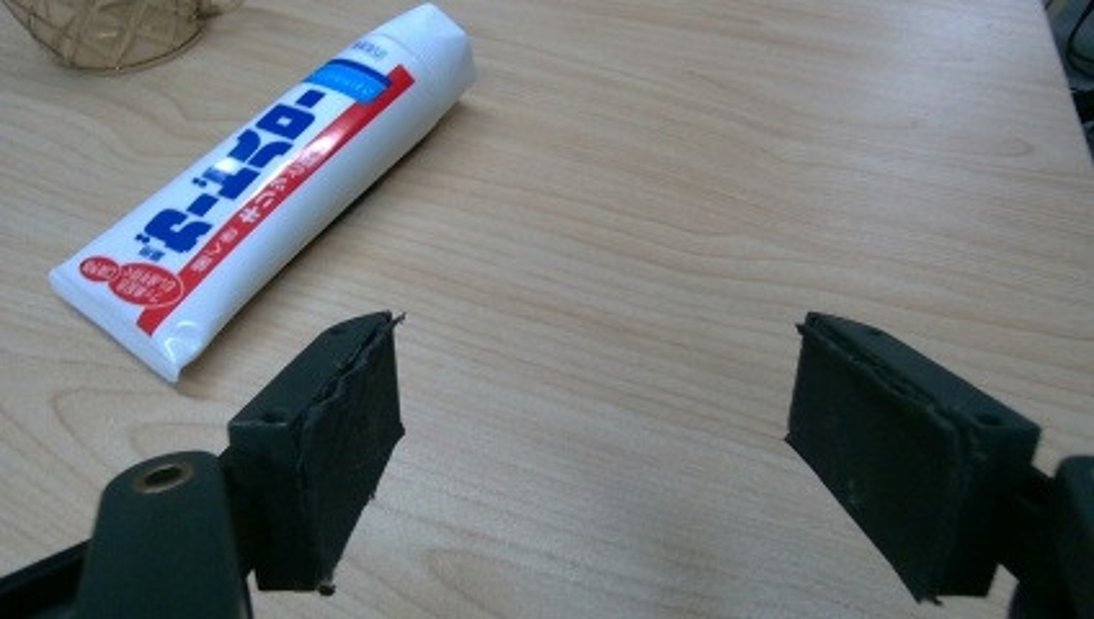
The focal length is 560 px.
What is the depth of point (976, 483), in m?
0.063
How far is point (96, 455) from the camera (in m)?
0.147
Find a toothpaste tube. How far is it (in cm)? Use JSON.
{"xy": [161, 279], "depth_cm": 15.9}
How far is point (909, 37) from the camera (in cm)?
27.3
